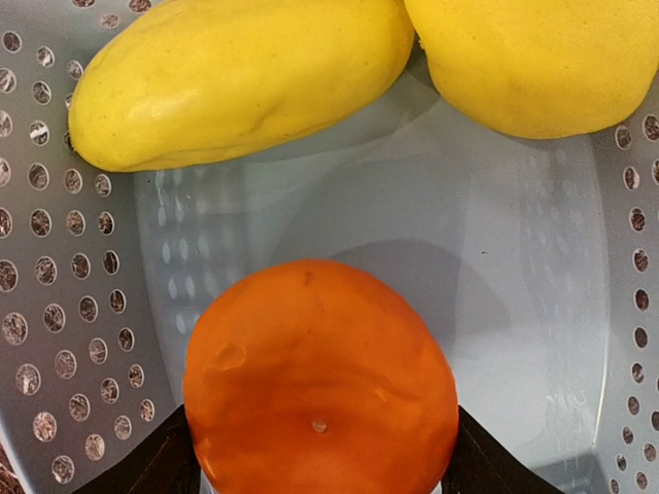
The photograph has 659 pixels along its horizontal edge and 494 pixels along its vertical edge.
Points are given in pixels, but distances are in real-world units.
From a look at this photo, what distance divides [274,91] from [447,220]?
7.4 cm

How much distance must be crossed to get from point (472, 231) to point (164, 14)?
12.3cm

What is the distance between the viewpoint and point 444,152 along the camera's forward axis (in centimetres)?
11.9

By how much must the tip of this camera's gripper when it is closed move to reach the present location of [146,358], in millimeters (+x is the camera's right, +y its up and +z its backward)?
(-70, 8, -31)

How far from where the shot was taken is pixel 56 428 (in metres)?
0.074

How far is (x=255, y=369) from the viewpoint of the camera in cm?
7.4

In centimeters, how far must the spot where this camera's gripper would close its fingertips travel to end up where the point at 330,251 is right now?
6.0

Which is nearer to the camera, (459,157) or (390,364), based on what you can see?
(390,364)

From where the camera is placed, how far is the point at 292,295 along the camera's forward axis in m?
0.078

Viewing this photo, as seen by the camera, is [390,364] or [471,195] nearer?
[390,364]

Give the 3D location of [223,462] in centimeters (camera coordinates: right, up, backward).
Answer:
(-2.3, -5.2, -7.3)

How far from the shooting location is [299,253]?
0.419ft

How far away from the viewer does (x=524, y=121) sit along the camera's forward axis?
79mm

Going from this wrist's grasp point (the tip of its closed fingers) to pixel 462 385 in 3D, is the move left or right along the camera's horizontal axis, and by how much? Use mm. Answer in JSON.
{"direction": "right", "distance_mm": 55}

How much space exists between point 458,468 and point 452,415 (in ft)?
0.060

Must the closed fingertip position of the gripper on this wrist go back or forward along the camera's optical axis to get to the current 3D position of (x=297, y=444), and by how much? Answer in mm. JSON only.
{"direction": "back", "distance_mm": 23}

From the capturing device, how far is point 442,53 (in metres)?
0.076

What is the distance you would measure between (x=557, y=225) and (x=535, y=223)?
0.033 ft

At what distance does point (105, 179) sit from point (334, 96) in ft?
0.301

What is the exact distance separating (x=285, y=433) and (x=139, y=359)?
80 millimetres

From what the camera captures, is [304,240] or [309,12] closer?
[309,12]

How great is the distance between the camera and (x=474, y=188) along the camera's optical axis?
118mm

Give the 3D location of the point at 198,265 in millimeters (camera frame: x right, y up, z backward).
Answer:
(-48, -7, -133)

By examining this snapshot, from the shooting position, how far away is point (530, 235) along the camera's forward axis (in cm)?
11.6

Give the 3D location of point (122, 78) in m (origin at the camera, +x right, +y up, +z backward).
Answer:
(-0.053, 0.045, -0.077)
